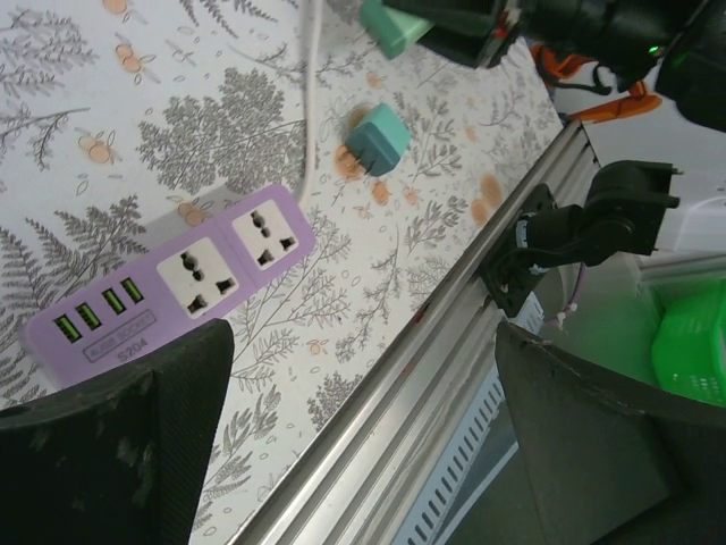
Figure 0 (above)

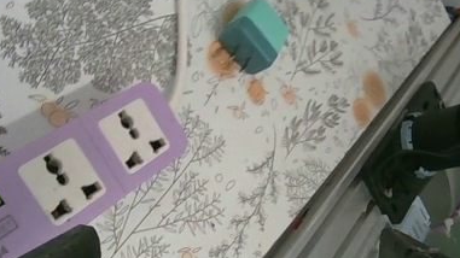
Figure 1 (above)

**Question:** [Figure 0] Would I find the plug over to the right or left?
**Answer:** left

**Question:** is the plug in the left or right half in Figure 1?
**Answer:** left

